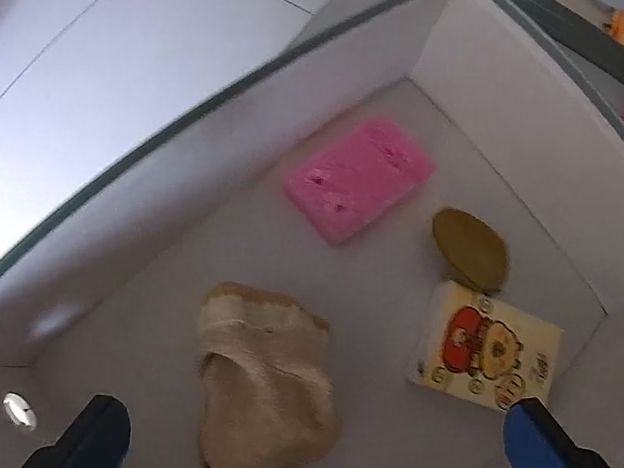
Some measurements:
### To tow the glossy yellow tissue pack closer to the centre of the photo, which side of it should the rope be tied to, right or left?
Left

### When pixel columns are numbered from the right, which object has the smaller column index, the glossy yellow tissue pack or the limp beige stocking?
The glossy yellow tissue pack

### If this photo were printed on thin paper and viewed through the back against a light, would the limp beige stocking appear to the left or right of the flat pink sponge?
Right

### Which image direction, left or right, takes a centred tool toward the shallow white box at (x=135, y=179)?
Left

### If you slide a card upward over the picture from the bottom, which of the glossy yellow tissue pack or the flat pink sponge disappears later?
The flat pink sponge

